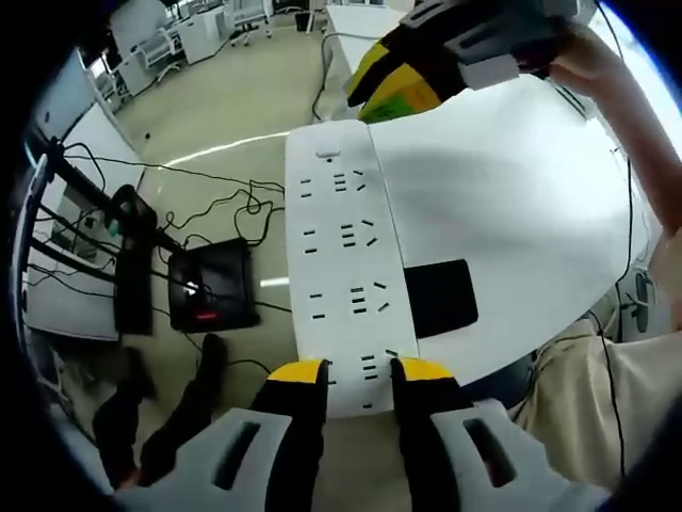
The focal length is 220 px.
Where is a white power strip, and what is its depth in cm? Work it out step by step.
Pixel: (346, 267)
Edge pixels: (289, 279), (399, 259)
Size in pixels = sqrt((399 - 289)**2 + (279 - 259)**2) = 112 px
Physical size ~ 7.1 cm
Distance = focal length * physical size / size in pixels = 220 * 7.1 / 112 = 13.9 cm
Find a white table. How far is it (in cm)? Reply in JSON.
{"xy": [512, 204], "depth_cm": 18.8}
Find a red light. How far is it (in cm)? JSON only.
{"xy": [207, 316], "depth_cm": 74.1}
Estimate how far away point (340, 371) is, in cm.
12.1
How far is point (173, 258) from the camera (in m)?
0.77
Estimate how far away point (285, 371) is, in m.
0.09
